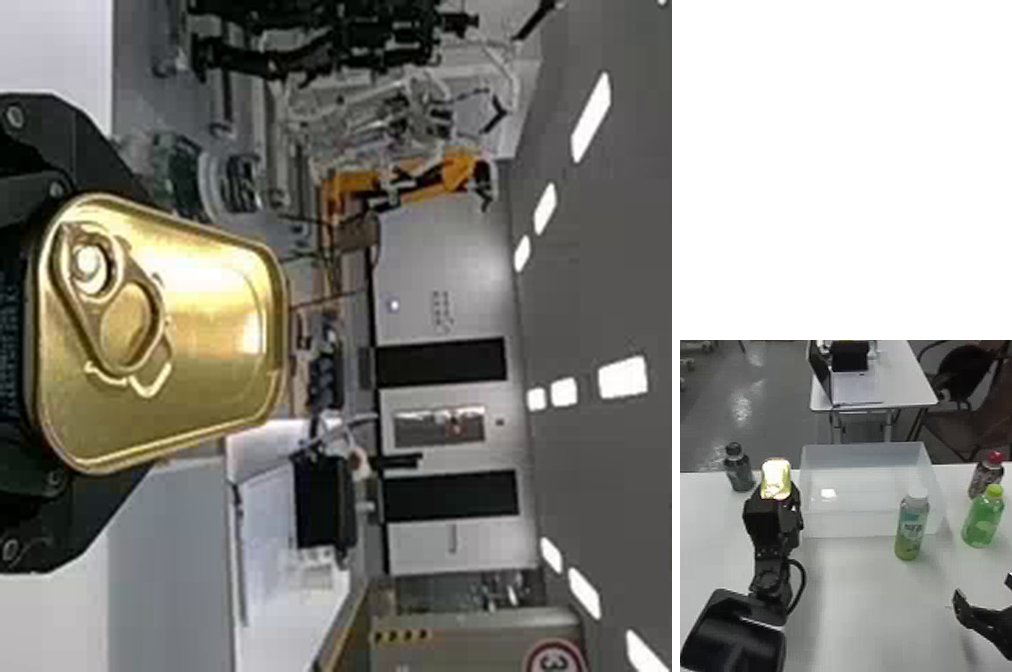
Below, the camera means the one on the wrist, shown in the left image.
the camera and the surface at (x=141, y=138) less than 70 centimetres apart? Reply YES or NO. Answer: YES
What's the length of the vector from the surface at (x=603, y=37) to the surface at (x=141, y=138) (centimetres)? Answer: 558.6 centimetres
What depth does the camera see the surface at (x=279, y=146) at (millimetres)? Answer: 4444 millimetres
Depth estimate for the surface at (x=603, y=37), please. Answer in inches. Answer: 190.4 inches
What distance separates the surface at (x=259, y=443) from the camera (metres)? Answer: 1.232 metres
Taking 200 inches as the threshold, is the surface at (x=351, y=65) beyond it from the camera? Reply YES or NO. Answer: NO
